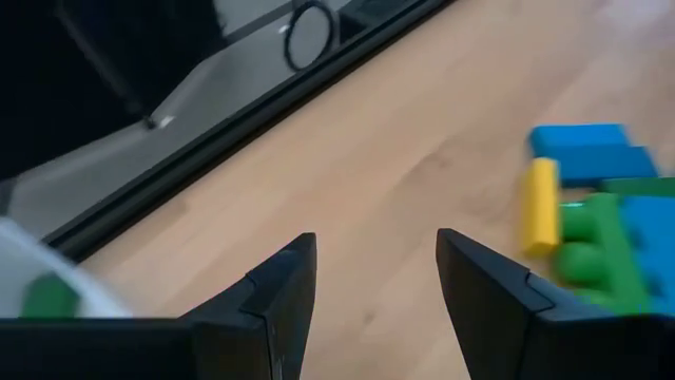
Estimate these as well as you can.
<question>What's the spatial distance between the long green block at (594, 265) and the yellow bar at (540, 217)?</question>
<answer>1.7 inches</answer>
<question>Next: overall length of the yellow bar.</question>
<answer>3.0 inches</answer>
